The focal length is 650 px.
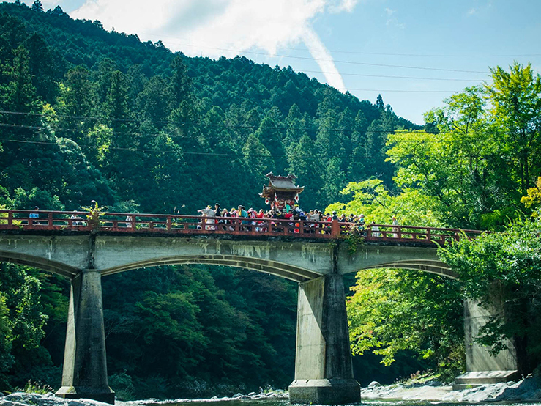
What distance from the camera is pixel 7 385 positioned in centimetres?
3541

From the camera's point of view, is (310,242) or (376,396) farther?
(376,396)

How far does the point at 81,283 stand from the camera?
86.9ft

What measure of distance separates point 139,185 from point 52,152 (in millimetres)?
11584

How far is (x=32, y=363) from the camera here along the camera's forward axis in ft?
140

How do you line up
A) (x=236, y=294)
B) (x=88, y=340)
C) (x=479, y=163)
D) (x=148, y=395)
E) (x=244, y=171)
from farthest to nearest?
(x=244, y=171)
(x=236, y=294)
(x=148, y=395)
(x=479, y=163)
(x=88, y=340)

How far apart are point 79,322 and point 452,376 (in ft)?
73.5

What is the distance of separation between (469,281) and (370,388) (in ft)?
79.3

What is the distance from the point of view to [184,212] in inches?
2649

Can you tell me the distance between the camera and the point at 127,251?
91.0ft

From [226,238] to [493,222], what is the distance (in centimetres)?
1615

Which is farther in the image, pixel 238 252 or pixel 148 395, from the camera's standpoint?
pixel 148 395

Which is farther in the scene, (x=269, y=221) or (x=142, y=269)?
(x=142, y=269)

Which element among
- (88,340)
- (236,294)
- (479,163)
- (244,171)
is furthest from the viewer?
(244,171)

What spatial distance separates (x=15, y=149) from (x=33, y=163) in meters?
1.94

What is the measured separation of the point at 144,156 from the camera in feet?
232

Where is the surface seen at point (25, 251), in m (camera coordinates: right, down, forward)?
(-9.82, 1.92, 26.23)

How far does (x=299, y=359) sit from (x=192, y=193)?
138 feet

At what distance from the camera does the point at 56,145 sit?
199 feet

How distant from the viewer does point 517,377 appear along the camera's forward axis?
29.8 metres

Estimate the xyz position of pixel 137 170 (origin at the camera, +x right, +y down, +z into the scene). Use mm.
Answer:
(-14006, -3442, 69142)

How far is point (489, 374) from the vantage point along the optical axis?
31.3 metres

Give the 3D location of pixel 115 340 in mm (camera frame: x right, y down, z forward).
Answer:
(-12178, 10774, 51247)
